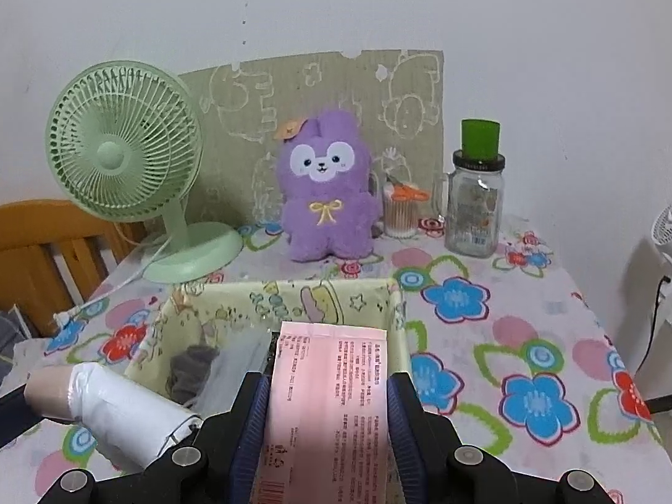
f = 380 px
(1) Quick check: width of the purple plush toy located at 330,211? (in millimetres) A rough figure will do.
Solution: 124 mm
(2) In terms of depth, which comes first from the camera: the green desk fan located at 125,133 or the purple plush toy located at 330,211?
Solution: the green desk fan
